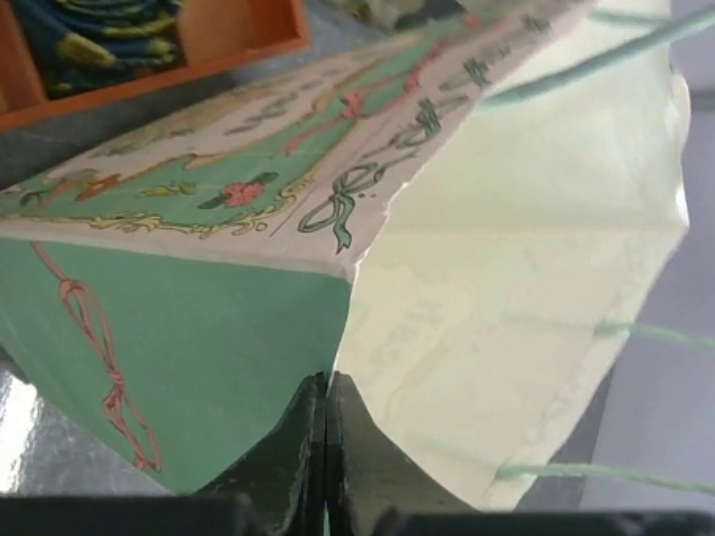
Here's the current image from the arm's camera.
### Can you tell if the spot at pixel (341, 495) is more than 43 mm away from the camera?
Yes

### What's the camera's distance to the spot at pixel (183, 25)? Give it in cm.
38.4 cm

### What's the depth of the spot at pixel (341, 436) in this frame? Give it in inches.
3.8 in

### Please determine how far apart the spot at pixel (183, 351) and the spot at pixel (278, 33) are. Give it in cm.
29.0 cm

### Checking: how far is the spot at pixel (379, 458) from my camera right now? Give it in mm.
89 mm

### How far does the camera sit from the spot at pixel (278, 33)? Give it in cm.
40.6 cm

